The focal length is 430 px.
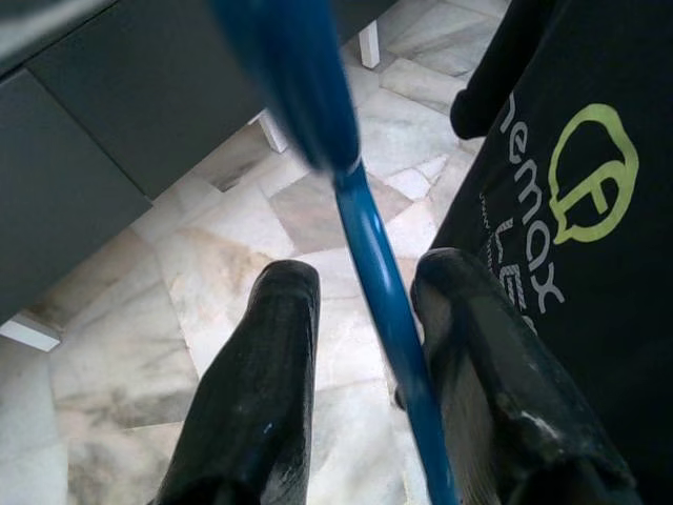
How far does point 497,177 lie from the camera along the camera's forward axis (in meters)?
0.356

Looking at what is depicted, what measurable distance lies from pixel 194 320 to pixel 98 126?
44.5 centimetres

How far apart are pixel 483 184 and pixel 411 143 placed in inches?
29.04

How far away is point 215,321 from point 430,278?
910 millimetres

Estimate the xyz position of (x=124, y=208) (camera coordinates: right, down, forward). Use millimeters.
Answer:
(-409, -82, 813)

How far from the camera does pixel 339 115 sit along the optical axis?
9.3cm

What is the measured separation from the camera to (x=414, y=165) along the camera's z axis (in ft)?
3.452

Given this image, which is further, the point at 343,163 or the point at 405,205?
the point at 405,205

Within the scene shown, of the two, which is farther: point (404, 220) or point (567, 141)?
point (404, 220)

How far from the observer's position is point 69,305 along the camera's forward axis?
1.027 meters

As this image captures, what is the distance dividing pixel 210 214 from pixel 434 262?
105.6 cm

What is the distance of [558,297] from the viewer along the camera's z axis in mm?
260

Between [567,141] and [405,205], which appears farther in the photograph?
[405,205]

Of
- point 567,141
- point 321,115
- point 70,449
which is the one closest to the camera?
point 321,115

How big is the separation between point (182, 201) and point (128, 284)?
251 mm

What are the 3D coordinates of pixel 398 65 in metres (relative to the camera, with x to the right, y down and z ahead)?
(0.167, -0.538, 1.237)

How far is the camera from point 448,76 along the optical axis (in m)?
1.183

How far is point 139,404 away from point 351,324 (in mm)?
468

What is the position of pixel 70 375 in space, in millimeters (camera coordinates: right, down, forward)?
(-591, 270, 938)

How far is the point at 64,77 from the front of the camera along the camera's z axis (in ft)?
2.016

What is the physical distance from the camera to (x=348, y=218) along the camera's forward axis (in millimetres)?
106

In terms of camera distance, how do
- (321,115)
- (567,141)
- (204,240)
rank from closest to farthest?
(321,115), (567,141), (204,240)

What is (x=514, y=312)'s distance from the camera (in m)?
0.071
